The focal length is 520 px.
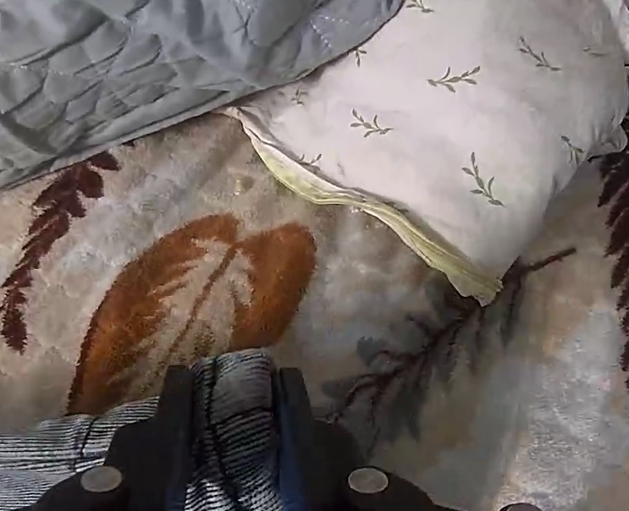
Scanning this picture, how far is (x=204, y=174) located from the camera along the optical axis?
30.6 cm

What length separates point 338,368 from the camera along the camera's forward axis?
0.756ft

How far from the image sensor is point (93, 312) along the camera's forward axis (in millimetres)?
263

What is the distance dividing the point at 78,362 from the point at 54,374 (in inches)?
0.62

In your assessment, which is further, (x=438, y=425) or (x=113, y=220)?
(x=113, y=220)

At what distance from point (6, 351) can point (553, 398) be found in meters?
0.285

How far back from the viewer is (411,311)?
238mm

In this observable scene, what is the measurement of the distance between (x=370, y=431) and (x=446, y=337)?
5.5 cm

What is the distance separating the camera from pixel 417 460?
0.203 meters

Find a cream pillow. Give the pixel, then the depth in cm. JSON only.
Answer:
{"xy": [455, 119], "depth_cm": 23.1}

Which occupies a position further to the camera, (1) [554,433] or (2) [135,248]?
(2) [135,248]

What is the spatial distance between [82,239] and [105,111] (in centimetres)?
7.9

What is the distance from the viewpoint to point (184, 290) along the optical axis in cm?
26.7

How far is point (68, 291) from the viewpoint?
27.2cm

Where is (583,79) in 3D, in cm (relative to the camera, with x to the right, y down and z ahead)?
(14.3, -8.8, 23.4)

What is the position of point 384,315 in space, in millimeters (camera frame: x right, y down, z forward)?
(33, 28, 241)

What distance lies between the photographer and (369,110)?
0.847 feet

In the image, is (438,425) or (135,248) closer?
(438,425)
